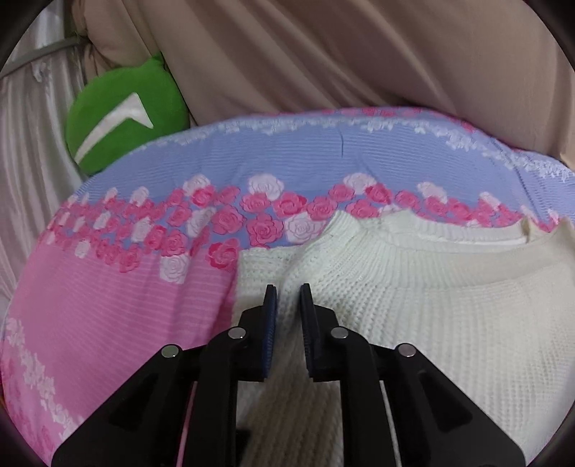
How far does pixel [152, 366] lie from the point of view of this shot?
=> approx. 55 mm
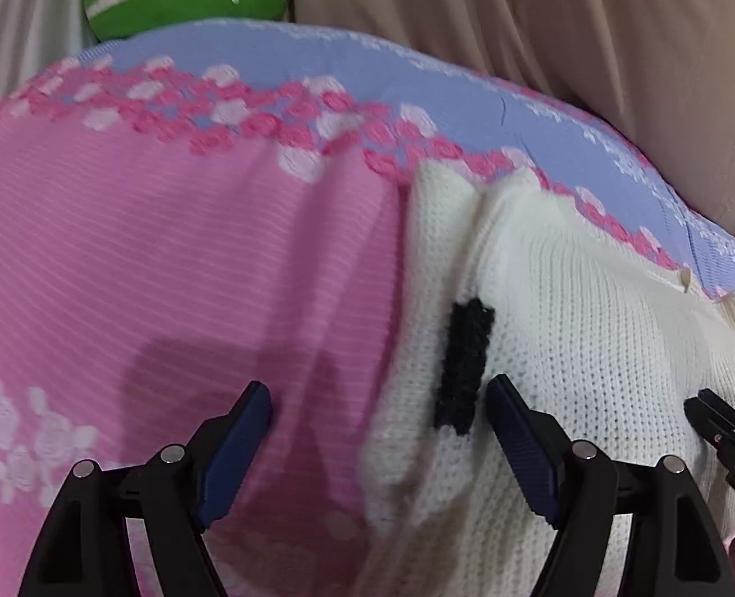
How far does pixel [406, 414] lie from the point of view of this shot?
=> approx. 107 mm
